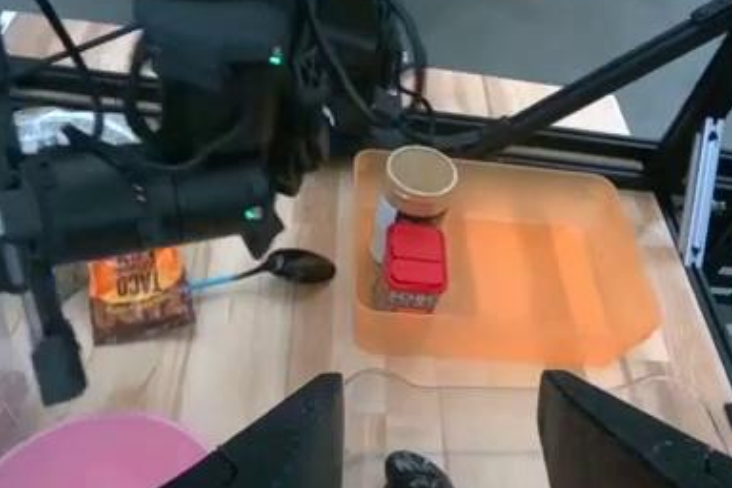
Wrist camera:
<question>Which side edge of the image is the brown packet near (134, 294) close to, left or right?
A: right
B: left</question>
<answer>B: left</answer>
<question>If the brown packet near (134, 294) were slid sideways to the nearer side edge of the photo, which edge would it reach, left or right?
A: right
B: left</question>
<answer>B: left</answer>
